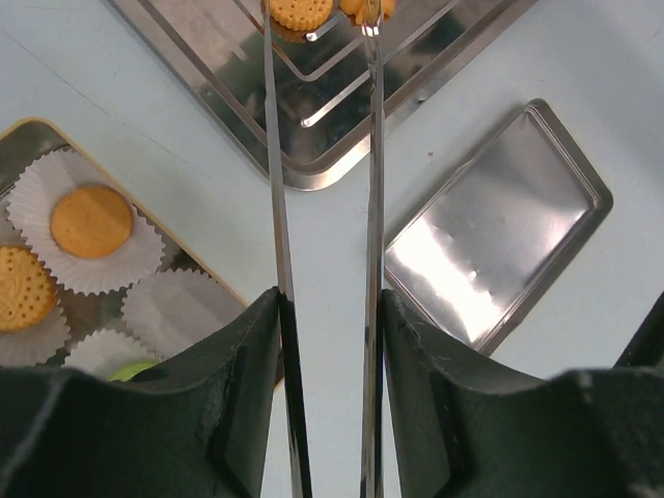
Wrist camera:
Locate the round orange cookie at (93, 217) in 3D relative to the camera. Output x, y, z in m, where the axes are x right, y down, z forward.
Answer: (-0.143, -0.021, 0.237)
